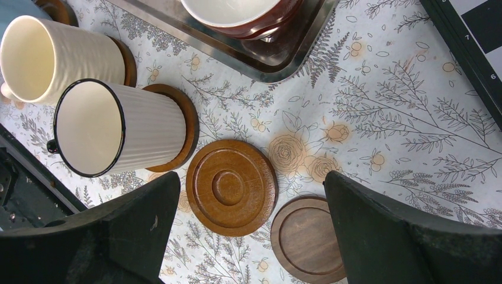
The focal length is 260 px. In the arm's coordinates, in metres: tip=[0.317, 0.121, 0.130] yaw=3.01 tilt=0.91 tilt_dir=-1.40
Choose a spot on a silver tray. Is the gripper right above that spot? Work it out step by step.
Silver tray: pixel (267, 59)
Going straight down, the gripper lands at: (296, 160)
Error right in the image ~ -0.030 m
Error up in the image ~ 0.106 m
Image right, in the arm's axes = (cos(yaw), sin(yaw)) = (cos(3.01), sin(3.01)) = (-0.991, 0.131)
Image up, in the arm's axes = (-sin(yaw), cos(yaw)) = (-0.131, -0.991)
Move = error right * image right + error up * image up = -0.030 * (-0.991, 0.131) + 0.106 * (-0.131, -0.991) = (0.016, -0.109) m
Goal = tip + move = (0.317, 0.121) + (0.016, -0.109) = (0.333, 0.012) m
Distance to move = sqrt(0.016**2 + (-0.109)**2) = 0.110 m
Lined up (within 0.02 m)? 0.110 >= 0.02, so no
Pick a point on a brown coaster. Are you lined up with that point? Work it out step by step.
Brown coaster: pixel (232, 187)
Going straight down, the gripper lands at: (296, 160)
Error right in the image ~ -0.070 m
Error up in the image ~ -0.033 m
Image right, in the arm's axes = (cos(yaw), sin(yaw)) = (cos(3.01), sin(3.01)) = (-0.991, 0.131)
Image up, in the arm's axes = (-sin(yaw), cos(yaw)) = (-0.131, -0.991)
Move = error right * image right + error up * image up = -0.070 * (-0.991, 0.131) + (-0.033) * (-0.131, -0.991) = (0.074, 0.024) m
Goal = tip + move = (0.317, 0.121) + (0.074, 0.024) = (0.391, 0.145) m
Distance to move = sqrt(0.074**2 + 0.024**2) = 0.078 m
Lined up (within 0.02 m)? 0.078 >= 0.02, so no
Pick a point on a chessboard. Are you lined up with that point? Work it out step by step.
Chessboard: pixel (466, 19)
Going straight down, the gripper lands at: (296, 160)
Error right in the image ~ 0.136 m
Error up in the image ~ 0.114 m
Image right, in the arm's axes = (cos(yaw), sin(yaw)) = (cos(3.01), sin(3.01)) = (-0.991, 0.131)
Image up, in the arm's axes = (-sin(yaw), cos(yaw)) = (-0.131, -0.991)
Move = error right * image right + error up * image up = 0.136 * (-0.991, 0.131) + 0.114 * (-0.131, -0.991) = (-0.150, -0.095) m
Goal = tip + move = (0.317, 0.121) + (-0.150, -0.095) = (0.167, 0.026) m
Distance to move = sqrt((-0.150)**2 + (-0.095)**2) = 0.178 m
Lined up (within 0.02 m)? 0.178 >= 0.02, so no
